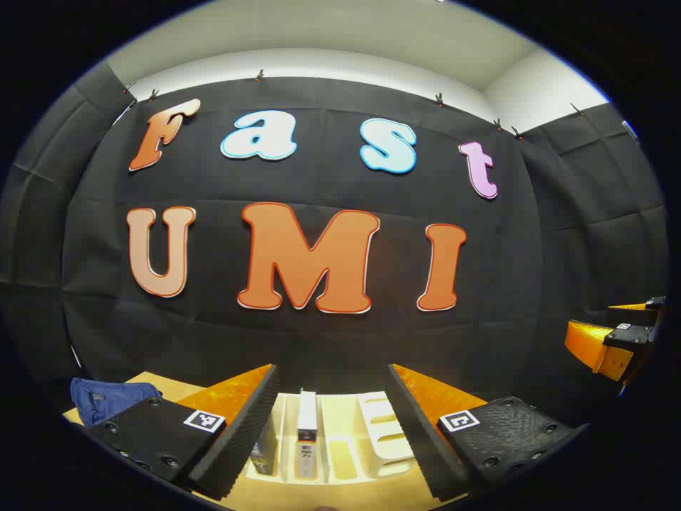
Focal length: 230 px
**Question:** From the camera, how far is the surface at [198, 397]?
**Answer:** Roughly 7.4 centimeters

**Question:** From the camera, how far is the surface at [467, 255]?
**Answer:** Roughly 72.4 centimeters

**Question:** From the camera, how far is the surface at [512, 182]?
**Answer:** Roughly 73.8 centimeters

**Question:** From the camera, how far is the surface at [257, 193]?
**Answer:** Roughly 58.5 centimeters

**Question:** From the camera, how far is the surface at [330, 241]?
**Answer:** Roughly 61.9 centimeters

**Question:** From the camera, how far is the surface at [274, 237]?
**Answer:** Roughly 58.8 centimeters

